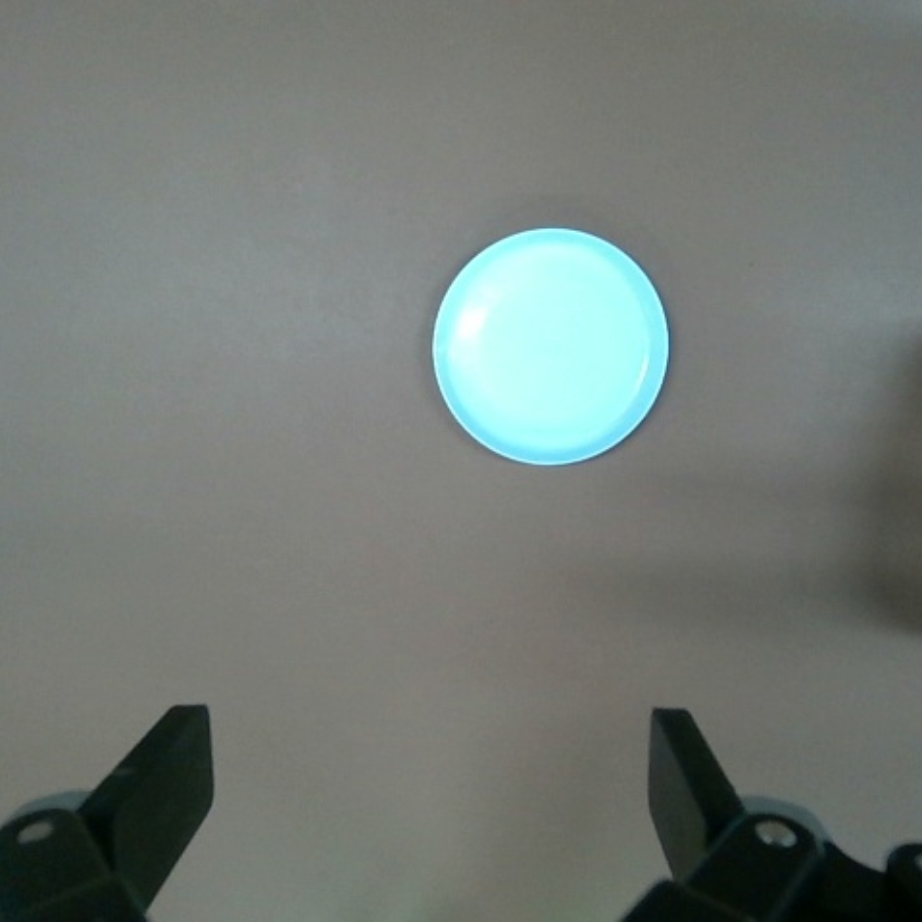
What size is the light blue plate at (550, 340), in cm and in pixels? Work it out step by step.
Real size ≈ 18.5 cm
Edge pixels: (551, 229), (551, 463)
Size in the image = 463 − 229 = 234 px
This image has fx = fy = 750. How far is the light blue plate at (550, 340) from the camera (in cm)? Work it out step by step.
Distance from the camera = focal length × real size ÷ size in the image = 750 × 18.5 ÷ 234 = 59.3 cm
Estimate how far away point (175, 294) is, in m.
0.628
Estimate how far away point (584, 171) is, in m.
0.589
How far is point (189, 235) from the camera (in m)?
0.621
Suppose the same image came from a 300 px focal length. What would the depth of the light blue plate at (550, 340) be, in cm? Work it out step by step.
Distance from the camera = focal length × real size ÷ size in the image = 300 × 18.5 ÷ 234 = 23.7 cm
